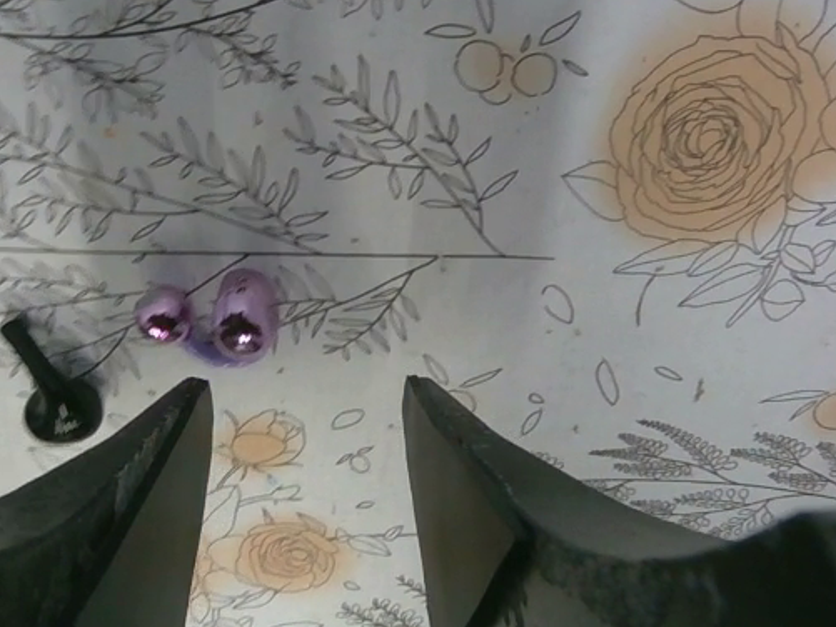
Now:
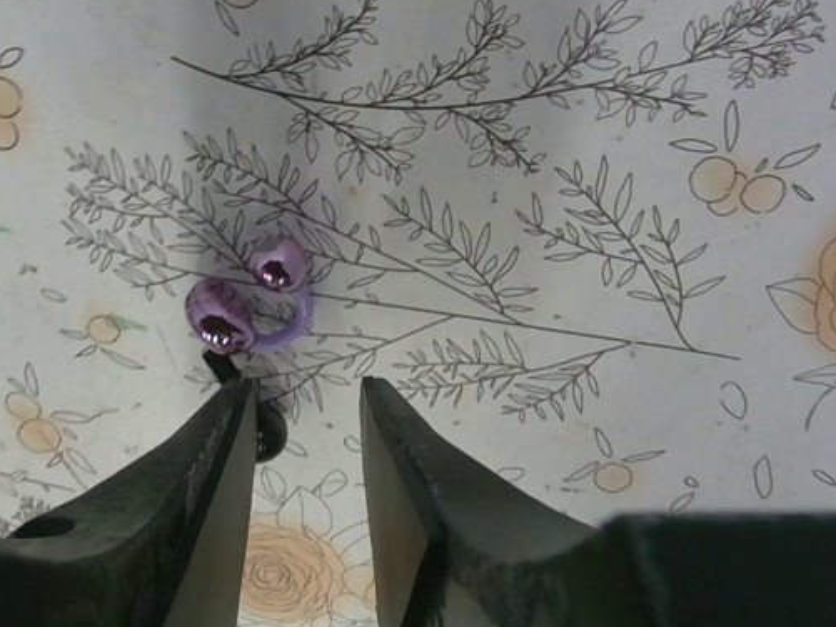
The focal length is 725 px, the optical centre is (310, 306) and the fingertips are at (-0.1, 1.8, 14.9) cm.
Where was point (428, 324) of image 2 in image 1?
[223, 267]
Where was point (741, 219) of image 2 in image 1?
[519, 105]
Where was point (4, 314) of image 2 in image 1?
out of view
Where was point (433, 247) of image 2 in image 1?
[207, 183]
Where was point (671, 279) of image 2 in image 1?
[463, 181]
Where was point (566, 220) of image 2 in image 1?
[338, 133]
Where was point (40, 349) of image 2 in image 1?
out of view
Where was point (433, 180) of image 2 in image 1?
[189, 109]
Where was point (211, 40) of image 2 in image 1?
out of view
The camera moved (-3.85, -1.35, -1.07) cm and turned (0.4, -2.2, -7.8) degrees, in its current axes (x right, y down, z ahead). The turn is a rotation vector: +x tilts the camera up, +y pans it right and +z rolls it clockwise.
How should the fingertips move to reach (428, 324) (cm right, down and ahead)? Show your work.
In image 1: (223, 267)
Lens distortion: small
Corrected for the turn = (223, 267) rotated by (-0.4, 2.2, 7.8) degrees = (257, 263)
Parallax in x = 257 - 428 = -171 px
Pixels from centre = 257 - 310 = -53 px
Depth = (focal length · move right - pixels from centre · move ahead) / parallax = (725 · (-3.85) - (-53) · (-1.07)) / (-171) = (-2791.25 - 56.71) / (-171) = -2847.96 / (-171) = 16.7 cm
Right of the camera = (x - centre x) · depth / focal length = (428 - 310) · 16.7 / 725 = 2.7 cm
Down from the camera = (y - centre y) · depth / focal length = (324 - 306) · 16.7 / 725 = 0.4 cm
From the fingertips = (right, down, depth) - fingertips = (2.7, 0.4, 16.7) - (-0.1, 1.8, 14.9) = (2.8, -1.4, 1.8) cm
Would closing now pinch that exact spot? no
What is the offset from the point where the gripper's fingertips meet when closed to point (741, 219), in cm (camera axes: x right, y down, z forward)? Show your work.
In image 1: (519, 105)
Lens distortion: small
Corrected for the turn = (519, 105) rotated by (-0.4, 2.2, 7.8) degrees = (574, 140)
Parallax in x = 574 - 741 = -167 px
Pixels from centre = 574 - 310 = 264 px
Depth = (focal length · move right - pixels from centre · move ahead) / parallax = (725 · (-3.85) - 264 · (-1.07)) / (-167) = (-2791.25 - (-282.48)) / (-167) = -2508.77 / (-167) = 15.0 cm
Right of the camera = (x - centre x) · depth / focal length = (741 - 310) · 15.0 / 725 = 8.9 cm
Down from the camera = (y - centre y) · depth / focal length = (219 - 306) · 15.0 / 725 = -1.8 cm
From the fingertips = (right, down, depth) - fingertips = (8.9, -1.8, 15.0) - (-0.1, 1.8, 14.9) = (9.0, -3.6, 0.1) cm
Would closing now pinch that exact spot? no
